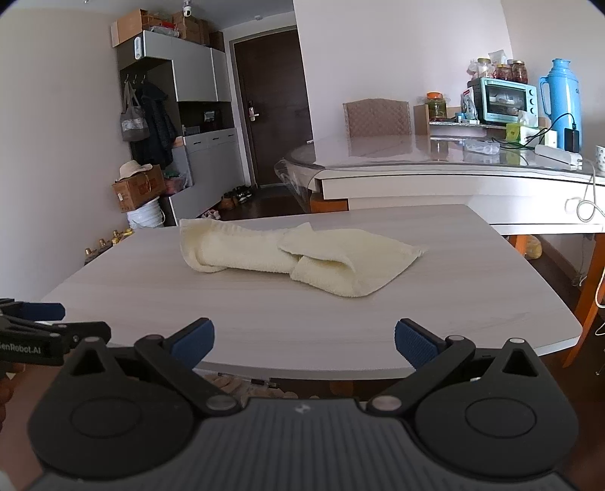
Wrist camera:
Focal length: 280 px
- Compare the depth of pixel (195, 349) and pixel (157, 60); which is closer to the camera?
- Pixel (195, 349)
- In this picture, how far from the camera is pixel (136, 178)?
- 1.83 metres
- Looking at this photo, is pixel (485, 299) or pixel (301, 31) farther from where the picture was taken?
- Pixel (301, 31)
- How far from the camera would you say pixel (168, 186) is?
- 2.20 metres
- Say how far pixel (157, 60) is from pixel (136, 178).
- 1.16 metres
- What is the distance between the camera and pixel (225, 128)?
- 3.29 metres
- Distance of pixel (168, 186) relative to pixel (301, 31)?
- 1.66 metres
